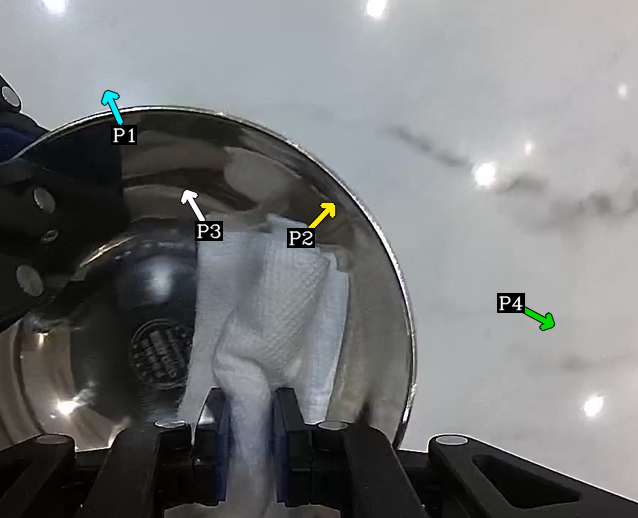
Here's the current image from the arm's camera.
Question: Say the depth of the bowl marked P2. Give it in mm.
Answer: Approximately 145 mm.

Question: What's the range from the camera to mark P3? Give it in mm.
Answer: Approximately 148 mm.

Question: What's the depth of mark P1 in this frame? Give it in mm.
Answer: Approximately 197 mm.

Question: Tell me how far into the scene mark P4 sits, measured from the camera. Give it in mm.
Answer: Approximately 228 mm.

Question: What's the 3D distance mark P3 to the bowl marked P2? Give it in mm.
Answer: Approximately 41 mm.

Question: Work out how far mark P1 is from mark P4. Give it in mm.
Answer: Approximately 213 mm.

